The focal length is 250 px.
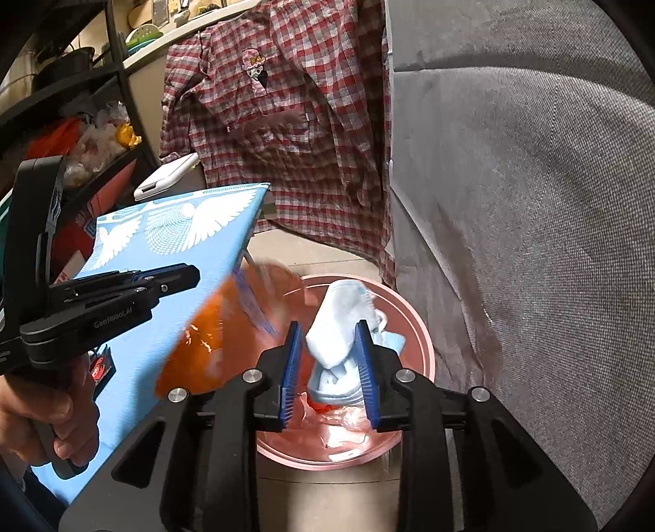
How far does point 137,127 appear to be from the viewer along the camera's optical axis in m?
0.619

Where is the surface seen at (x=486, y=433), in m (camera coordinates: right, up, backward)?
(0.042, -0.044, -0.046)

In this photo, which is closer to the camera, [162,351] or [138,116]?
[162,351]

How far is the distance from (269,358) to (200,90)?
82.6cm

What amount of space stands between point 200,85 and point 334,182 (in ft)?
1.754

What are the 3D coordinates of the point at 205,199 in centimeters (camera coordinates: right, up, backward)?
(-25.1, 14.2, -46.4)

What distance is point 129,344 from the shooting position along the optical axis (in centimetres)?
24.0

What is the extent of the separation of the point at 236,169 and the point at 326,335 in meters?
0.832

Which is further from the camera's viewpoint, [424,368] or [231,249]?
[231,249]

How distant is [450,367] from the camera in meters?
0.213

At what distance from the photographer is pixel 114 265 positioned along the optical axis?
1.250 ft

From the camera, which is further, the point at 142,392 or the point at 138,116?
the point at 138,116

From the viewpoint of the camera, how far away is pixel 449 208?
19.5cm

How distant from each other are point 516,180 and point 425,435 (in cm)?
12.2

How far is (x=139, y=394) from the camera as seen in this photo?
190 millimetres

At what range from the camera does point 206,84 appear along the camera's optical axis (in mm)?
548

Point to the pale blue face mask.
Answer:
[340, 323]

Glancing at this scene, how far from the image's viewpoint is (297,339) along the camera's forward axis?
10.2 centimetres
